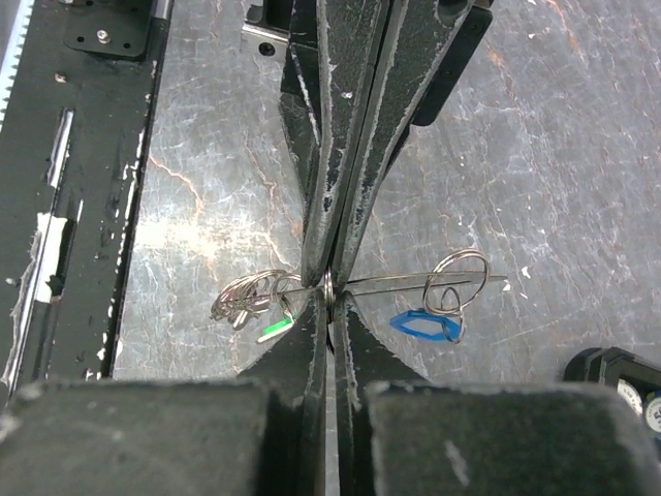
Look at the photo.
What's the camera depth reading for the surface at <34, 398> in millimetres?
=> 34 millimeters
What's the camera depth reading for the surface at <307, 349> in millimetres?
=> 94 millimeters
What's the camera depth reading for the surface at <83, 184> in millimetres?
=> 378 millimeters
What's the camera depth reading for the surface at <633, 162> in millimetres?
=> 459 millimeters
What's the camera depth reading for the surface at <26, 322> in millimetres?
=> 345 millimeters
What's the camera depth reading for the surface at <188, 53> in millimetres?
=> 423 millimeters
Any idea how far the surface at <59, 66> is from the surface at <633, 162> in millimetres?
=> 567 millimeters
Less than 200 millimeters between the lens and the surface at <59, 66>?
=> Nope
